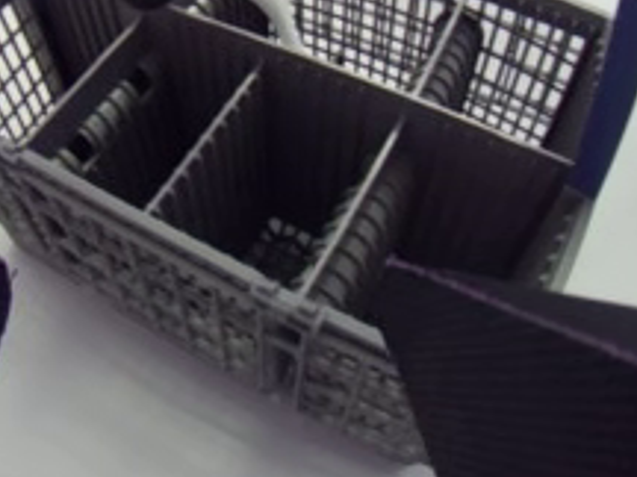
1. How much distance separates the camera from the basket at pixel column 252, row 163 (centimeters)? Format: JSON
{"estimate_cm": 24.6}
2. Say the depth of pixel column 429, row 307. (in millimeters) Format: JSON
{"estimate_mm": 94}
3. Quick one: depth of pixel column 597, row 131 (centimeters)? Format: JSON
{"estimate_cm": 16.5}
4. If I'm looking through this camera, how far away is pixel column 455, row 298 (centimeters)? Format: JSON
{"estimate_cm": 8.7}
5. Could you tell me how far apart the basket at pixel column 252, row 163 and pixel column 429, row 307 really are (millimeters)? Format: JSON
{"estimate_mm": 161}
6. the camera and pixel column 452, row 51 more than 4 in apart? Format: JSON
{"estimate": true}
